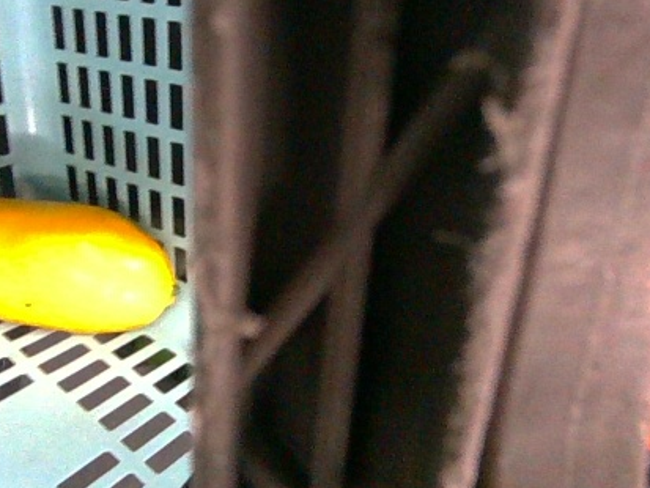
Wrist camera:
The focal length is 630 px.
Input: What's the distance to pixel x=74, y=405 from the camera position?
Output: 25.7cm
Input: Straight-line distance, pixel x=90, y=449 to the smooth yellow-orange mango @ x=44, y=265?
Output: 8.0cm
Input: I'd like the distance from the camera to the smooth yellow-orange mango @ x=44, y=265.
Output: 26.4cm
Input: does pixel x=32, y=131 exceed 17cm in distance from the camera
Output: yes
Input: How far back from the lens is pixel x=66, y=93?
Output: 30.0cm
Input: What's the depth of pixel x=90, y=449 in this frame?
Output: 23.9cm
